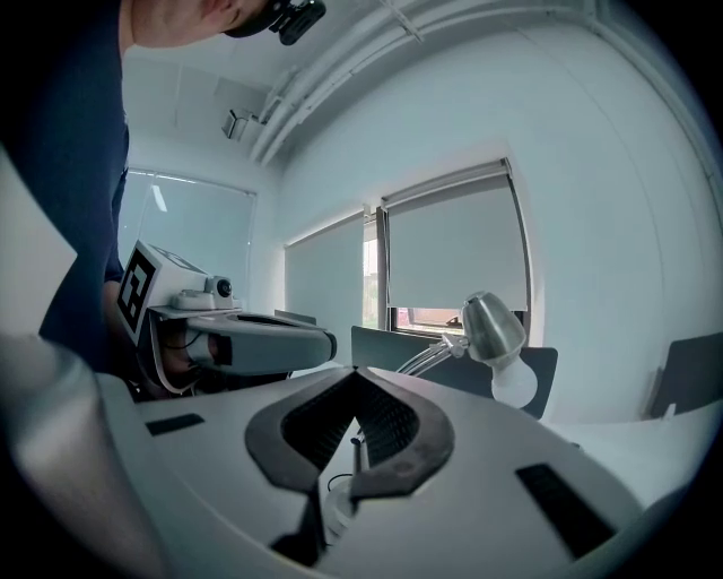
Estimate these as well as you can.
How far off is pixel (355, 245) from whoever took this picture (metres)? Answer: About 1.152 m from the camera.
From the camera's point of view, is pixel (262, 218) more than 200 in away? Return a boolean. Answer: false
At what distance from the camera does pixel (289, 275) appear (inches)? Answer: Somewhere near 72.2 in.
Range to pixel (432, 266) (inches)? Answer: Estimated at 33.4 in.
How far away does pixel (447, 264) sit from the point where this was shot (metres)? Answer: About 0.794 m from the camera.
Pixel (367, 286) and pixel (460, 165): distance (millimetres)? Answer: It's about 878 mm.
